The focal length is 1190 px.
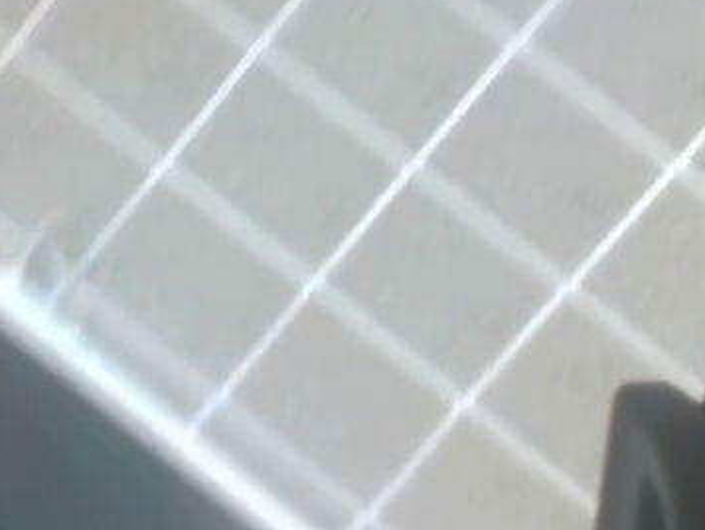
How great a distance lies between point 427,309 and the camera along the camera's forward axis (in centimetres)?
30.0

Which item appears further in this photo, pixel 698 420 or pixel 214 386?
pixel 214 386

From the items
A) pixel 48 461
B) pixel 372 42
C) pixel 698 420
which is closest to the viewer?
pixel 698 420

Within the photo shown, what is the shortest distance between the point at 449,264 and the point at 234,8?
8.2cm

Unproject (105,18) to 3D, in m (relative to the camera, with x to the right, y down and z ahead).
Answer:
(-0.061, -0.061, 0.290)

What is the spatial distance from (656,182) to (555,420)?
0.063 meters

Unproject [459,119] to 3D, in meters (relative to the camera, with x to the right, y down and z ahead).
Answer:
(0.026, -0.035, 0.294)

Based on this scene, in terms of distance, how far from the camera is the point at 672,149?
295mm

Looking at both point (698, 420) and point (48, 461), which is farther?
point (48, 461)

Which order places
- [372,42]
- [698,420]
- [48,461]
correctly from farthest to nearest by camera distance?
[48,461], [372,42], [698,420]

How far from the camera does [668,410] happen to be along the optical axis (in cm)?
10.9

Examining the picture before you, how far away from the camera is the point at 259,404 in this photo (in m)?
0.304

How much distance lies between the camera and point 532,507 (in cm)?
30.7

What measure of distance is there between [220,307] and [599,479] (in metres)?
0.103

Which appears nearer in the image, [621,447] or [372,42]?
[621,447]

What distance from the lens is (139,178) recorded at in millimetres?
296

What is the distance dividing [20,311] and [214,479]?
66mm

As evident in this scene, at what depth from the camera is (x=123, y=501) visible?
33.1cm

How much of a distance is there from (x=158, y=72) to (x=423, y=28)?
65 millimetres

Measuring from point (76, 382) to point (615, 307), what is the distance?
13.7 centimetres

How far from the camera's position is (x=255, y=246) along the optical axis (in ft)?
0.979

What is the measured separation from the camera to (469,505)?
0.307m

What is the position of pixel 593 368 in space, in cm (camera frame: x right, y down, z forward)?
(5.9, 2.5, 30.2)
